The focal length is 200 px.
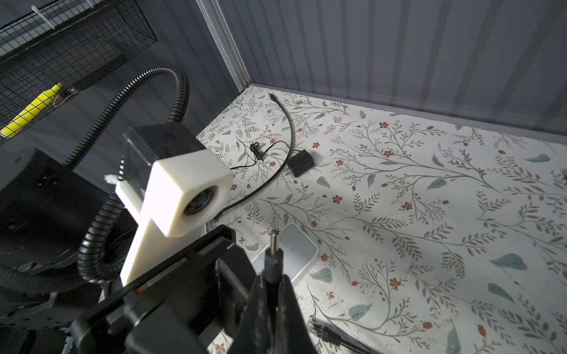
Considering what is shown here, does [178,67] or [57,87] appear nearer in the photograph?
[57,87]

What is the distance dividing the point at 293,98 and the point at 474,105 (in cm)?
39.9

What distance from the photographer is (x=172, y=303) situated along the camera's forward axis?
0.366ft

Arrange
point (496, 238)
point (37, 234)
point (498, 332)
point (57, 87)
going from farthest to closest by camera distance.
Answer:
point (57, 87)
point (496, 238)
point (498, 332)
point (37, 234)

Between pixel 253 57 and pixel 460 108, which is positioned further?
pixel 253 57

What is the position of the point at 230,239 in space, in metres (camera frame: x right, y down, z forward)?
(-0.035, 0.051, 0.161)

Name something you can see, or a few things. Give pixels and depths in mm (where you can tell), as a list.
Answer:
- switch (299,249): 334 mm
- thicker black cable (291,143)
- plug (273,256): 82 mm

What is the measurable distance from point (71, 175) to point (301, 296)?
0.965 feet

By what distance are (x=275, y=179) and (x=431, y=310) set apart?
0.311 metres

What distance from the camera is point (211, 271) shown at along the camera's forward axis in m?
0.134

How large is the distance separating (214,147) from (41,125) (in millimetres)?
390

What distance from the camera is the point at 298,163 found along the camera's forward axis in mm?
408

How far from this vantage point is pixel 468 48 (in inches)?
12.60

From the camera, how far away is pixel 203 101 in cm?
72.8

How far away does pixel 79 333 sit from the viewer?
0.092 metres

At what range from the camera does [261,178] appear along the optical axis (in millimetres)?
458

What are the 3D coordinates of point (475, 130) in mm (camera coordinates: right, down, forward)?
(357, -69, 349)

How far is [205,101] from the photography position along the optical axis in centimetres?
73.4
